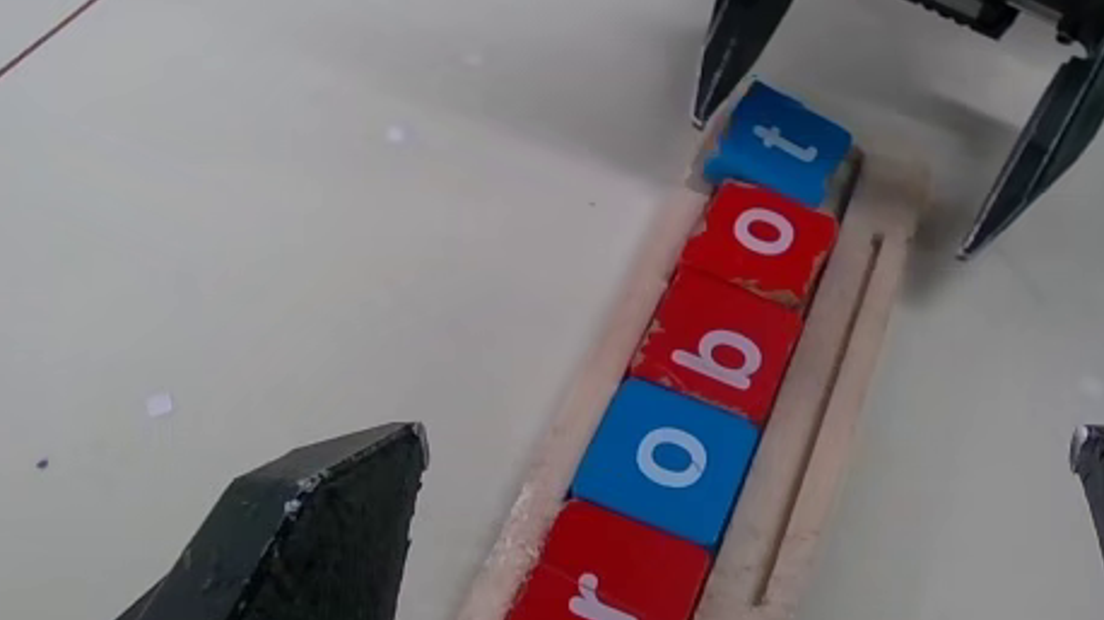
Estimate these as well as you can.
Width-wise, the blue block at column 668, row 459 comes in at 32 mm.
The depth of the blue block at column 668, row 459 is 197 mm.
